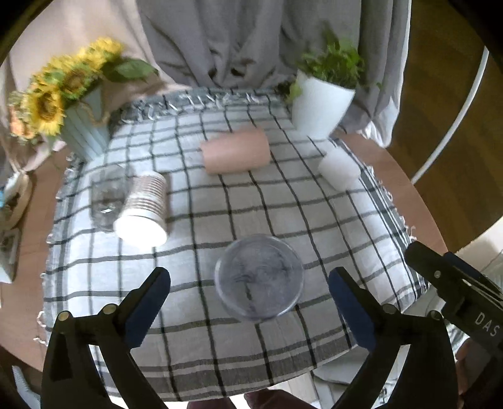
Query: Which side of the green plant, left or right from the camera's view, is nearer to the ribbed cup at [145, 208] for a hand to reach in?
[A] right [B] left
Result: B
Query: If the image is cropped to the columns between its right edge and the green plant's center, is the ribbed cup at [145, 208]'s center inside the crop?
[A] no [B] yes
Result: A
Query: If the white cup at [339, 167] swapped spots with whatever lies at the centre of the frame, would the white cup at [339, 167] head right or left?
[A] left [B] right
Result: A
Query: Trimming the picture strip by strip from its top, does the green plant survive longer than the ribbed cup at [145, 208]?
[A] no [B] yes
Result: A
